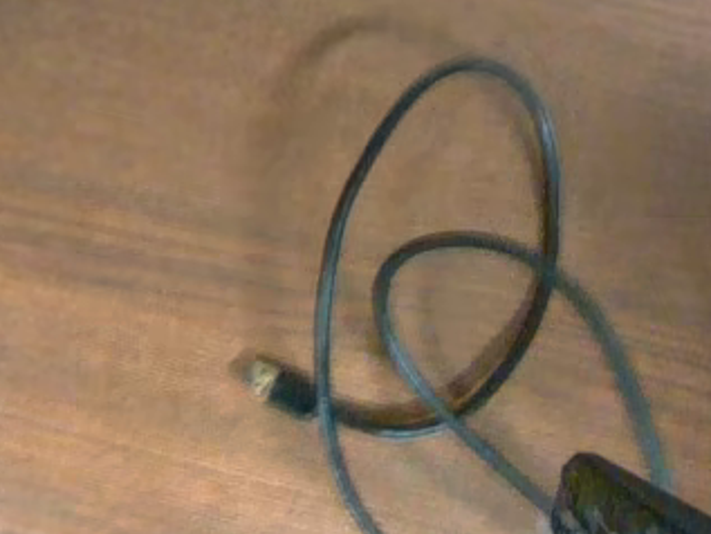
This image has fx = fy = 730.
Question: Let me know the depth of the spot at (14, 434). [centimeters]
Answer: 27.5 cm

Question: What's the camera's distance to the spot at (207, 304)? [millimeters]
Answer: 299 mm

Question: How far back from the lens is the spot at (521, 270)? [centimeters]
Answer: 33.0 cm

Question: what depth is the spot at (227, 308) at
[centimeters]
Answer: 30.1 cm

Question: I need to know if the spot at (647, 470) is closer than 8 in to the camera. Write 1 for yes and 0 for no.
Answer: 0

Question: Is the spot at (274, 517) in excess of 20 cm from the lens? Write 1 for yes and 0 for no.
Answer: 1

